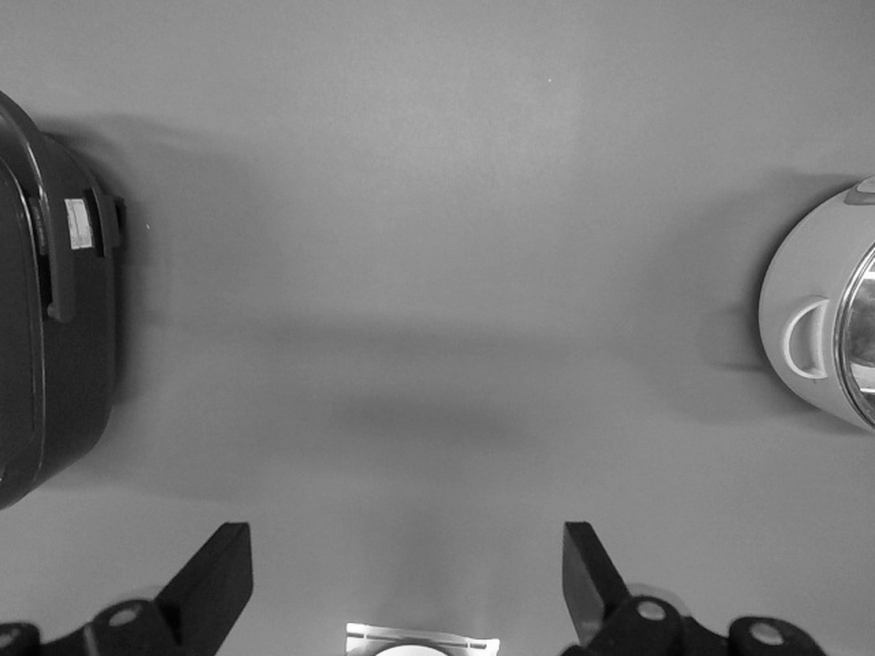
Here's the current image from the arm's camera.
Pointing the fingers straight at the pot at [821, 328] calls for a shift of thirty-four centimetres right and four centimetres up.
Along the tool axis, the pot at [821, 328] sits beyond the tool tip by twenty-nine centimetres.
